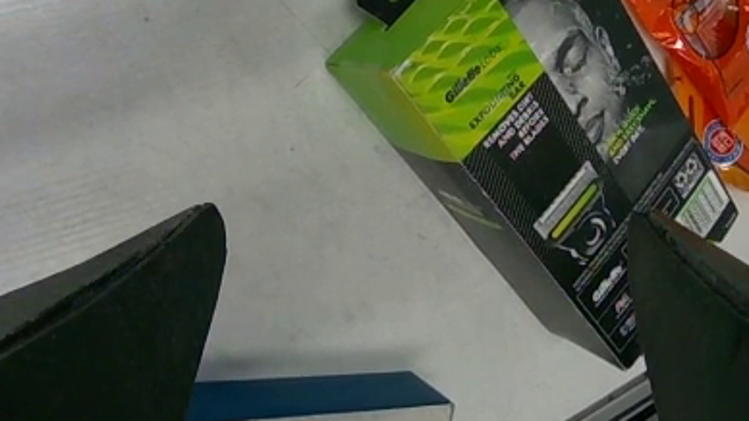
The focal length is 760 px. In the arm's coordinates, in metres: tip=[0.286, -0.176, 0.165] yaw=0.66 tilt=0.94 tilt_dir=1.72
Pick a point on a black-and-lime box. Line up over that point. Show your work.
Black-and-lime box: pixel (502, 66)
Where the gripper would land: (211, 142)
Gap right in the picture ≈ 0.089 m
Gap up in the picture ≈ 0.028 m
Picture right, in the arm's axes = (cos(yaw), sin(yaw)) = (cos(0.66), sin(0.66)) = (0.790, 0.613)
Picture up, in the arm's axes = (-sin(yaw), cos(yaw)) = (-0.613, 0.790)
Move = gap right * picture right + gap up * picture up = 0.089 * (0.790, 0.613) + 0.028 * (-0.613, 0.790) = (0.053, 0.077) m
New position = tip + move = (0.286, -0.176) + (0.053, 0.077) = (0.339, -0.099) m
Distance to move = sqrt(0.053^2 + 0.077^2) = 0.093 m
Lined up before moving (within 0.02 m)? 0.093 >= 0.02, so no
